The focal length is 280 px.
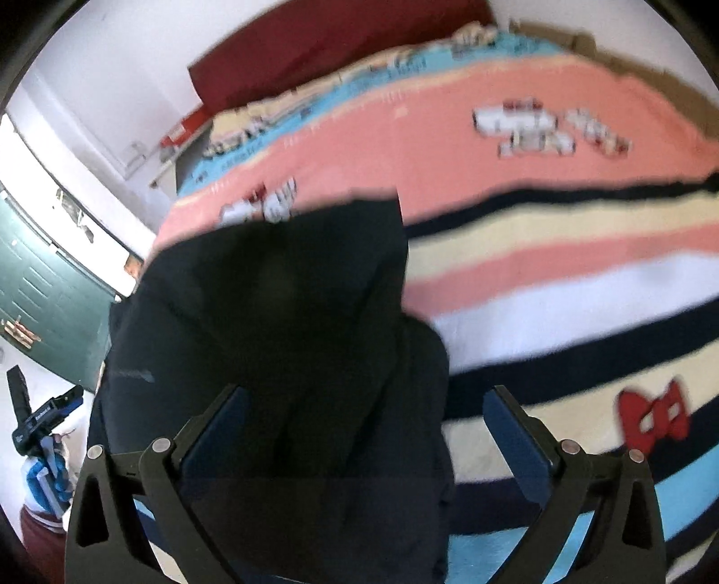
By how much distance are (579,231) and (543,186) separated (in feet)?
0.238

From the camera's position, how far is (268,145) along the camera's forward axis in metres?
0.664

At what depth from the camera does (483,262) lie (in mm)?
218

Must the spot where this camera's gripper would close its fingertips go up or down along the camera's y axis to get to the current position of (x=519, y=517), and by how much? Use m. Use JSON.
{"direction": "down", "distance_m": 0.090}

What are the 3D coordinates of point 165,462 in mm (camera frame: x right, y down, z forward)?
(-55, 43, 52)

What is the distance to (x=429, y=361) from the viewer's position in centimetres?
18.4

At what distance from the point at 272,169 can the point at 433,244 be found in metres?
0.461

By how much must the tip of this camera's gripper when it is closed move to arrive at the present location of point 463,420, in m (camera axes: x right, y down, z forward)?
(0.065, 0.041, 0.039)

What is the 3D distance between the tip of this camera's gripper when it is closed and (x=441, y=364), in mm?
77

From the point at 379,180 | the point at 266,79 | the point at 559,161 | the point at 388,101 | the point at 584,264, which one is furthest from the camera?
the point at 266,79

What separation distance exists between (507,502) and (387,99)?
28.75 inches

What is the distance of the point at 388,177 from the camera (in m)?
0.345

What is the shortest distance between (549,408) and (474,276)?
12.0 cm

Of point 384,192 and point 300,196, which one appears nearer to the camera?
point 384,192

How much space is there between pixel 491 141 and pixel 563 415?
0.341m

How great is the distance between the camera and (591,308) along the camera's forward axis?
0.499ft

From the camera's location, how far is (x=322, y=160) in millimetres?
448

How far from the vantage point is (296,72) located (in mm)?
912

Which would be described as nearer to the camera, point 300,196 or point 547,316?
point 547,316

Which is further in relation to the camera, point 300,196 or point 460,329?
point 300,196

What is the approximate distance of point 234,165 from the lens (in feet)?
2.341

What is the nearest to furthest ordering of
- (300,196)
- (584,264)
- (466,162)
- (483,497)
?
(483,497) < (584,264) < (466,162) < (300,196)

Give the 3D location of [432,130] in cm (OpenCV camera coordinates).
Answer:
(10.6, -28.2, 37.0)

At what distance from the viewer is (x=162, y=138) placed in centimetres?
100.7

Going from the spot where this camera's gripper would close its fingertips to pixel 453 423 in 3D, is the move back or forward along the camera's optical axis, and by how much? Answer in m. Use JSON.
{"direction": "forward", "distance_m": 0.041}

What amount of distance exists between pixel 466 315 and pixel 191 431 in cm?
19.3

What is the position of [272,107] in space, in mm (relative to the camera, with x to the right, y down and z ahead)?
(-418, -899, 959)
